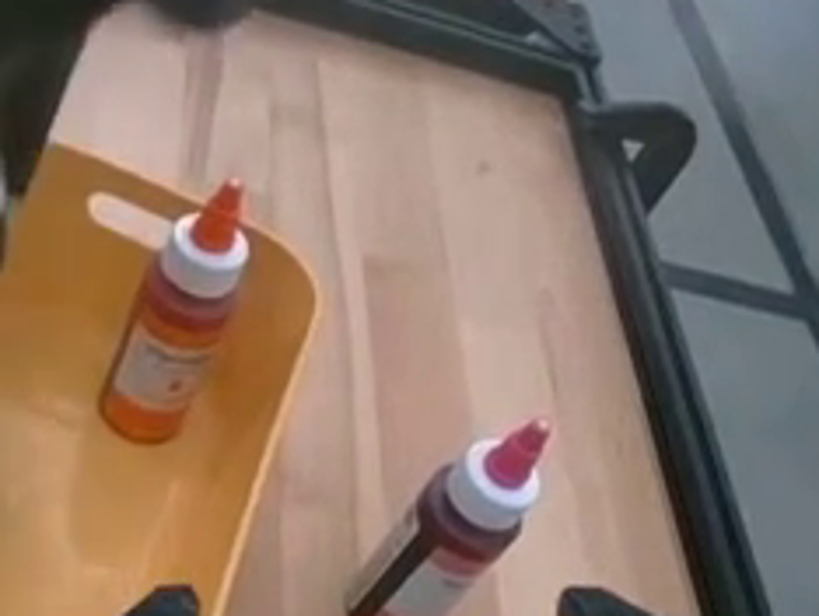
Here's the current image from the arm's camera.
What's the minimum gripper opening that fits around the bigger orange-tipped bottle at (187, 302), in inches? Just the number.
1.2
Which one's nearer, the yellow tray or the red nozzle at (519, 449)?
red nozzle
The bigger orange-tipped bottle at (187, 302) — depth, in inches? Just the number.
15.4
